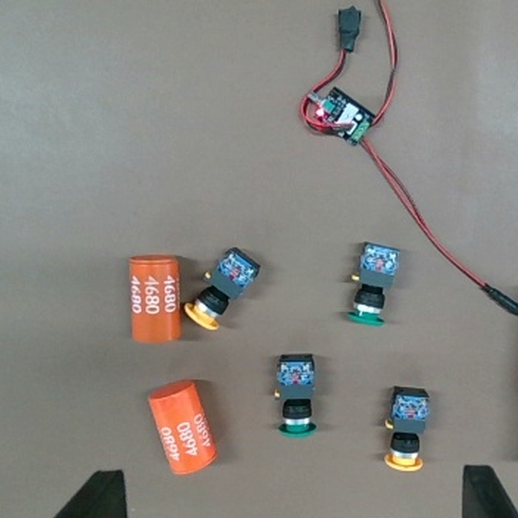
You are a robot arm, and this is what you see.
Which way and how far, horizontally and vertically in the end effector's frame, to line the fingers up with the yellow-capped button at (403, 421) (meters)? The gripper should go 0.08 m to the right and 0.13 m down.
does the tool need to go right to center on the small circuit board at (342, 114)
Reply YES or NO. YES
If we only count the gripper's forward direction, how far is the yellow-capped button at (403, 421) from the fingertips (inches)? 15 in along the approach axis.
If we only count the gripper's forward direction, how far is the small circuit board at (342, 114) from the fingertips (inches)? Roughly 15 in.
